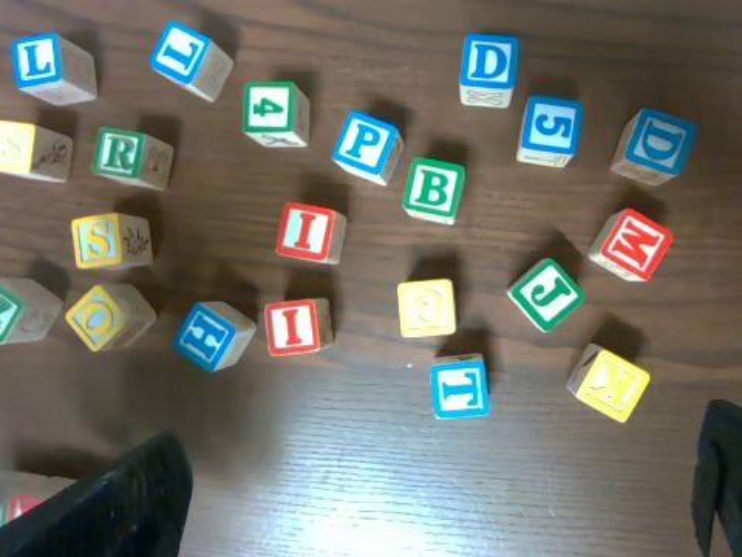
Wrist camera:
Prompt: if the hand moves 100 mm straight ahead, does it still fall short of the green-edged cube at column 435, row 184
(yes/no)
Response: Yes.

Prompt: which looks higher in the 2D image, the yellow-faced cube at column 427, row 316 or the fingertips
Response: The yellow-faced cube at column 427, row 316.

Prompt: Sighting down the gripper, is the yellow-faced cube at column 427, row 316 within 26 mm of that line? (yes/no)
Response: No.

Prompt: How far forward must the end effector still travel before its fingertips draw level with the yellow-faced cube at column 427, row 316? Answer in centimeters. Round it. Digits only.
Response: 17

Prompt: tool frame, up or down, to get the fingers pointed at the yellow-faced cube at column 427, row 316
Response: down

